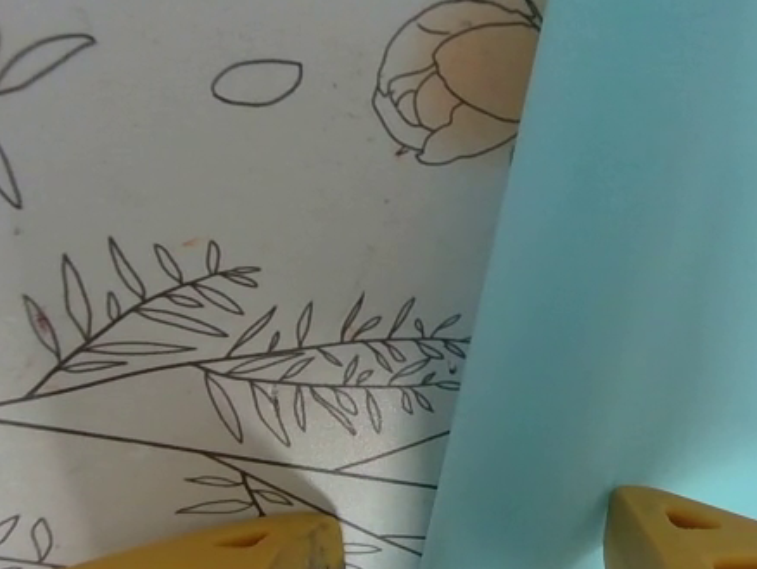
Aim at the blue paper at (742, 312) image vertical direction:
Up
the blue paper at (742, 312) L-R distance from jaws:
Right 3.7 cm
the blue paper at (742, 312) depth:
8.9 cm
